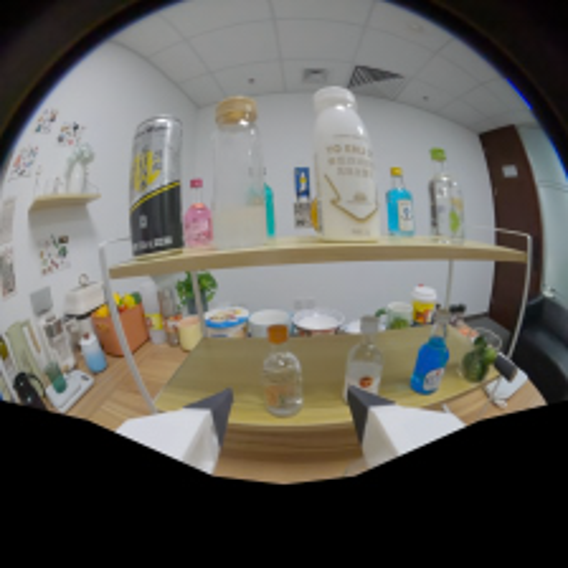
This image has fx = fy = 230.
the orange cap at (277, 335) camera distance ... 0.191 metres
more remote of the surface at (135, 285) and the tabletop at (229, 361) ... the surface at (135, 285)
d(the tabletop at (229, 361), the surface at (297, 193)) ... 1.776 metres
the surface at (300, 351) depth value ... 0.332 metres
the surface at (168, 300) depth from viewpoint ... 0.624 metres
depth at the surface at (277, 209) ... 1.880 metres
